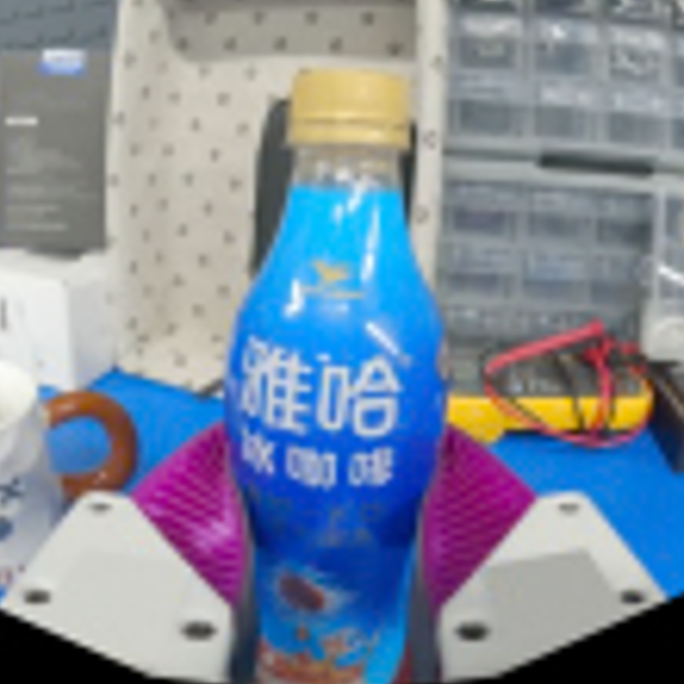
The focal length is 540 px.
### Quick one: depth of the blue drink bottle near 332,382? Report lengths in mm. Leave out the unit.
107

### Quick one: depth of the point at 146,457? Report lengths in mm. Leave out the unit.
344

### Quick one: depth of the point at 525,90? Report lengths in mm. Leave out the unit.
381

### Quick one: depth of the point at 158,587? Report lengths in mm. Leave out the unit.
80

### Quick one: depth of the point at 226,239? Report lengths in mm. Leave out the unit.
470

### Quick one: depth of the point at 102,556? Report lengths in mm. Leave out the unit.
85

